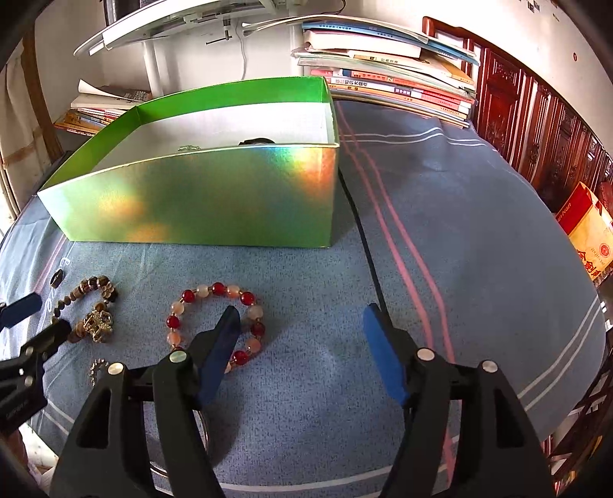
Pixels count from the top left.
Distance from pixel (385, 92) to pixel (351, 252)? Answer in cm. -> Just about 33.5 cm.
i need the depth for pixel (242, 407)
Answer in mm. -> I'd estimate 94 mm.
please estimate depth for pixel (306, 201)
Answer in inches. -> I'd say 4.8 in.
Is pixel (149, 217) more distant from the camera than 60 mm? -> Yes
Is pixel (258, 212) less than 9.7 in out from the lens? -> Yes
